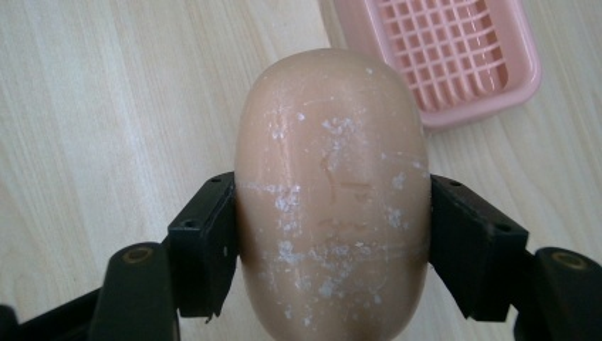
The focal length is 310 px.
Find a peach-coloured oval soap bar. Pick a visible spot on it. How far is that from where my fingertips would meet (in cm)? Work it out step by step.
Where the fingertips would meet: pixel (324, 188), depth ~ 11.2 cm
Peach-coloured oval soap bar: pixel (330, 192), depth ~ 6.9 cm
Ahead = object depth - fingertip depth = 6.9 - 11.2 = -4.3 cm
Right of the fingertips ~ -0.2 cm
Down from the fingertips ~ -0.2 cm
Distance = sqrt(ahead**2 + right**2 + down**2) = sqrt((-4.3)**2 + (-0.2)**2 + (-0.2)**2) = 4.3 cm
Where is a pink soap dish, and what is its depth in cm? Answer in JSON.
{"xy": [455, 54], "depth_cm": 17.0}
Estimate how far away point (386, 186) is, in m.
0.070
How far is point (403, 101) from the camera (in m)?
0.075
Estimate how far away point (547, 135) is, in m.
0.195
